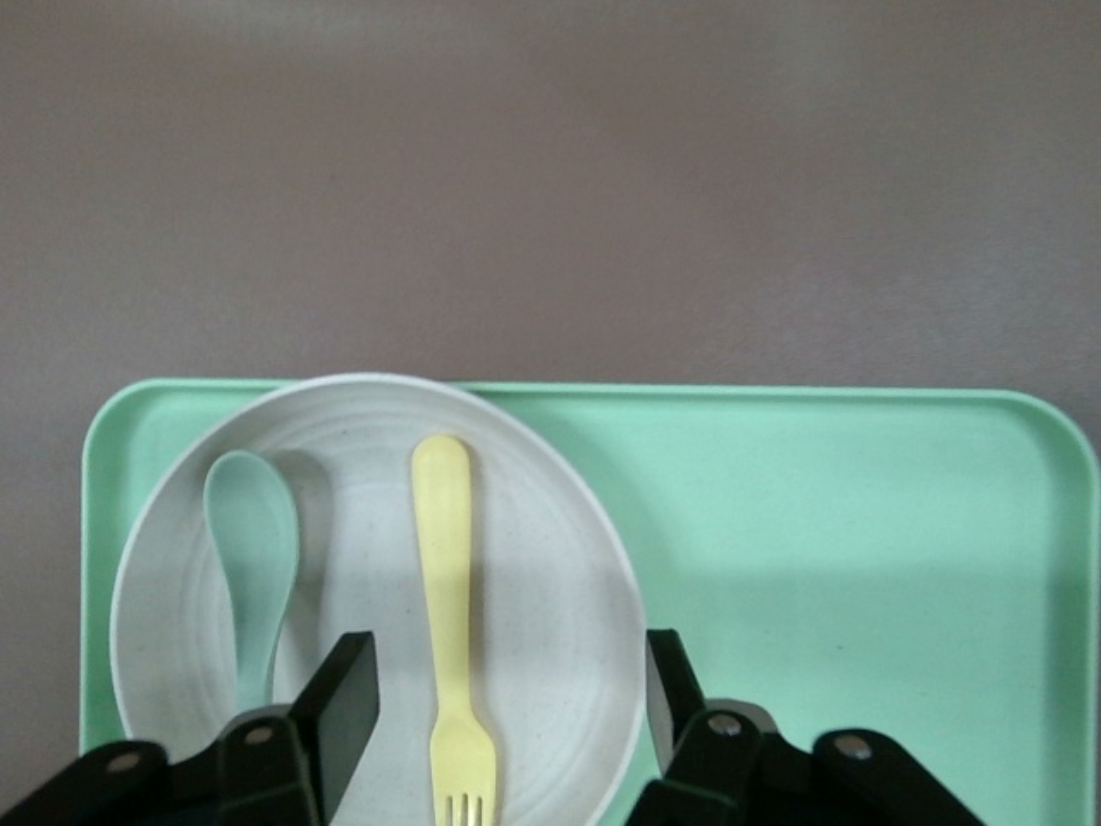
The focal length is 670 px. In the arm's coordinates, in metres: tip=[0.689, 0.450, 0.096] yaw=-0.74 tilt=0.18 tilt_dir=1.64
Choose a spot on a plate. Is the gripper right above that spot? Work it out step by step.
Plate: at (553, 568)
Going straight down, the gripper lands at: (554, 576)
Error right in the image ≈ 0.000 m
Error up in the image ≈ 0.003 m
Image right, in the arm's axes = (cos(yaw), sin(yaw)) = (cos(-0.74), sin(-0.74)) = (0.738, -0.674)
Image up, in the arm's axes = (-sin(yaw), cos(yaw)) = (0.674, 0.738)
Move = error right * image right + error up * image up = 0.000 * (0.738, -0.674) + 0.003 * (0.674, 0.738) = (0.002, 0.002) m
Goal = tip + move = (0.689, 0.450) + (0.002, 0.002) = (0.691, 0.452) m
Length of the move = sqrt(0.002^2 + 0.002^2) = 0.003 m
Lined up (within 0.02 m)? 0.003 < 0.02, so yes
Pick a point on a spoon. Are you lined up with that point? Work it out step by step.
Spoon: at (253, 558)
Going straight down, the gripper lands at: (554, 576)
Error right in the image ≈ -0.111 m
Error up in the image ≈ 0.009 m
Image right, in the arm's axes = (cos(yaw), sin(yaw)) = (cos(-0.74), sin(-0.74)) = (0.738, -0.674)
Image up, in the arm's axes = (-sin(yaw), cos(yaw)) = (0.674, 0.738)
Move = error right * image right + error up * image up = -0.111 * (0.738, -0.674) + 0.009 * (0.674, 0.738) = (-0.076, 0.081) m
Goal = tip + move = (0.689, 0.450) + (-0.076, 0.081) = (0.613, 0.531) m
Length of the move = sqrt((-0.076)^2 + 0.081^2) = 0.111 m
Lined up (within 0.02 m)? 0.111 >= 0.02, so no
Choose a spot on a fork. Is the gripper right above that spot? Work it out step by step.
Fork: at (446, 601)
Going straight down, the gripper lands at: (554, 576)
Error right in the image ≈ -0.040 m
Error up in the image ≈ -0.008 m
Image right, in the arm's axes = (cos(yaw), sin(yaw)) = (cos(-0.74), sin(-0.74)) = (0.738, -0.674)
Image up, in the arm's axes = (-sin(yaw), cos(yaw)) = (0.674, 0.738)
Move = error right * image right + error up * image up = -0.040 * (0.738, -0.674) + (-0.008) * (0.674, 0.738) = (-0.035, 0.021) m
Goal = tip + move = (0.689, 0.450) + (-0.035, 0.021) = (0.654, 0.471) m
Length of the move = sqrt((-0.035)^2 + 0.021^2) = 0.041 m
Lined up (within 0.02 m)? 0.041 >= 0.02, so no
